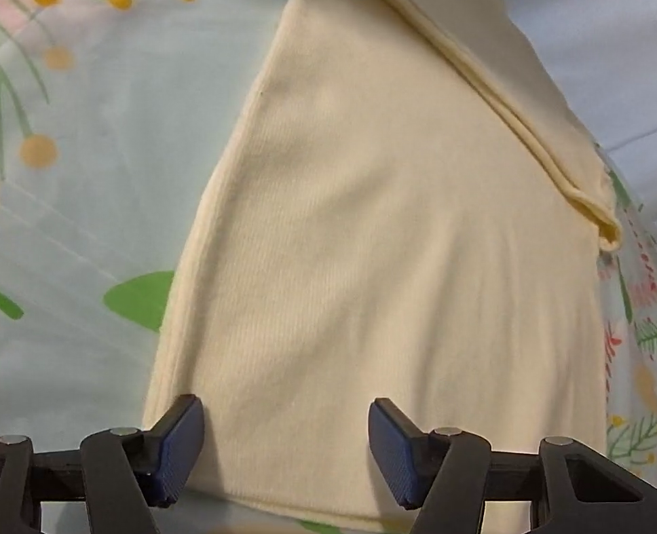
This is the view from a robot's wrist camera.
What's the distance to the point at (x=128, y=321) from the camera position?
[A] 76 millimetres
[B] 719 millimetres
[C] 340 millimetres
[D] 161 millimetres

[D] 161 millimetres

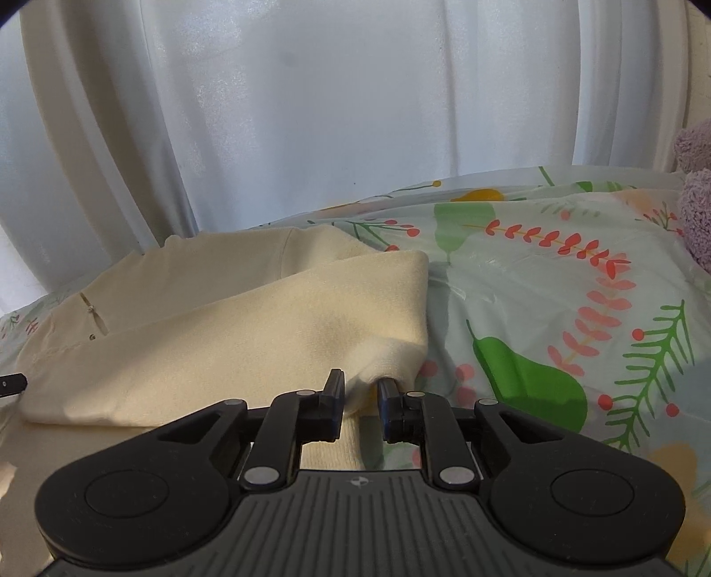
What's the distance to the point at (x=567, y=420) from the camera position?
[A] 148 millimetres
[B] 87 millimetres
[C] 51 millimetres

[A] 148 millimetres

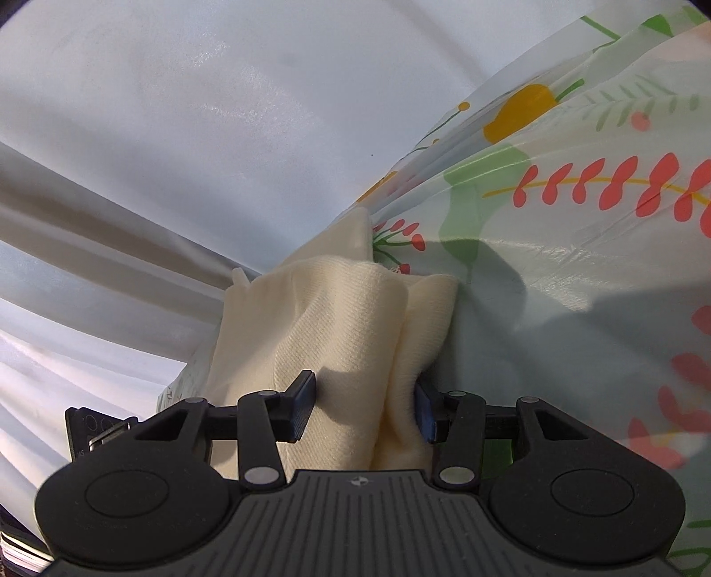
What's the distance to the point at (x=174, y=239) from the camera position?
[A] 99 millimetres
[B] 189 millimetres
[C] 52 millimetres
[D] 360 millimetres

[D] 360 millimetres

